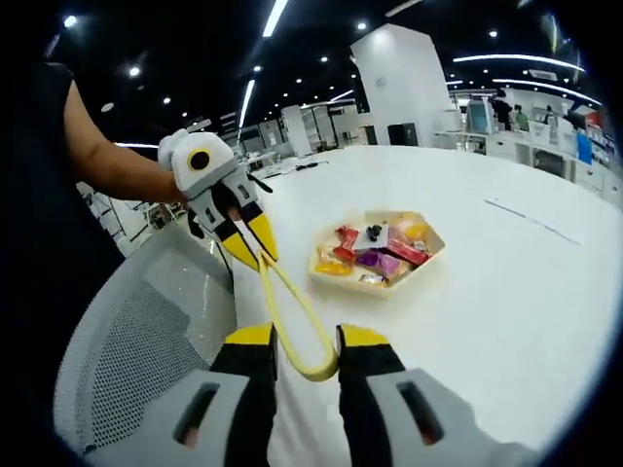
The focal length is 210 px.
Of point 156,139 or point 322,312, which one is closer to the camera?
point 322,312

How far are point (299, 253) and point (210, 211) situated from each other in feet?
0.675

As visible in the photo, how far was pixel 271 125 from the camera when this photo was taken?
223.07 inches

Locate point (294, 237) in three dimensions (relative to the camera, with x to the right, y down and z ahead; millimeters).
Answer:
(-31, 5, 447)

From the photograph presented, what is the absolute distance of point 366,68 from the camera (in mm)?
2426

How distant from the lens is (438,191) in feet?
1.536

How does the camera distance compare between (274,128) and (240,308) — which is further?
(274,128)

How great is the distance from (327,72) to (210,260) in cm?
522.2

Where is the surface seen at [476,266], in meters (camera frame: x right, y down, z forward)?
(0.242, 0.044, 0.220)

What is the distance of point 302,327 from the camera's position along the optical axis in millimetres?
232

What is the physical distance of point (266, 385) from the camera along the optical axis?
0.055 metres

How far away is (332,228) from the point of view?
38.0 centimetres

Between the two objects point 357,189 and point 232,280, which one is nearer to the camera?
point 232,280

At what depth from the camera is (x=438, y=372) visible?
13.0cm

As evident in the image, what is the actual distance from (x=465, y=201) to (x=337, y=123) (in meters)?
6.312

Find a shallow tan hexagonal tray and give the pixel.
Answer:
[336, 272]

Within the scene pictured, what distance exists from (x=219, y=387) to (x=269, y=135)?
21.560 feet

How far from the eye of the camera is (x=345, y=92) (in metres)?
5.132
